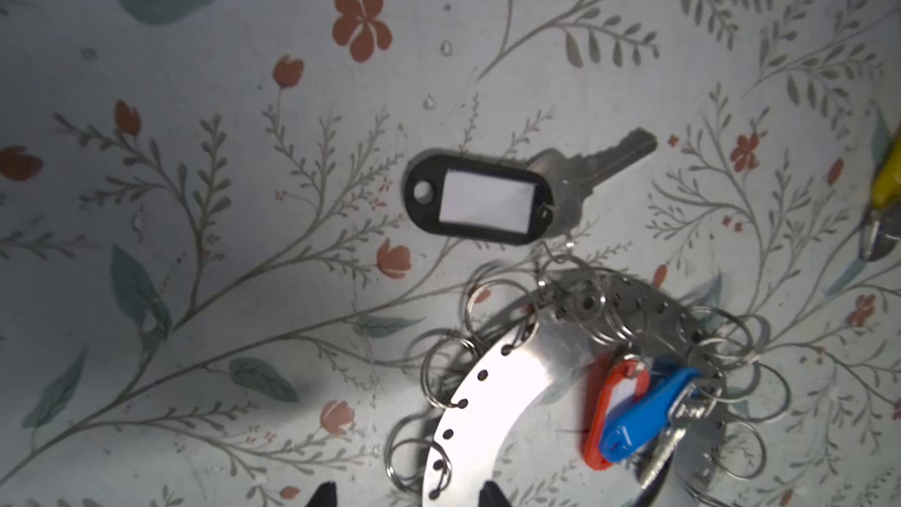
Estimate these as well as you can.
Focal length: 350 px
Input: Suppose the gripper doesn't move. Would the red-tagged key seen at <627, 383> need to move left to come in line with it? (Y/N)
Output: Y.
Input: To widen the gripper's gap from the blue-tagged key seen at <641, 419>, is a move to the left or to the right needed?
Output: Left.
